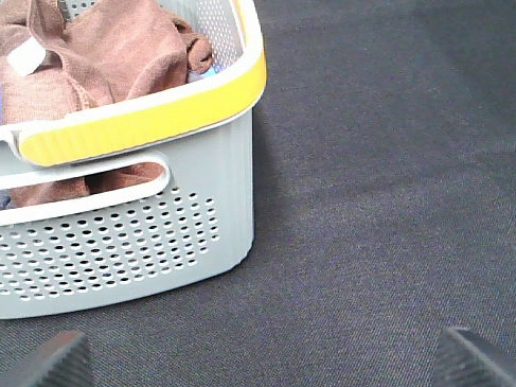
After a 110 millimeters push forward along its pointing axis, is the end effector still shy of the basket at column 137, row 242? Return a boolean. True
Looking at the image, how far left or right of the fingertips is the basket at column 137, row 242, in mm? Left: 84 millimeters
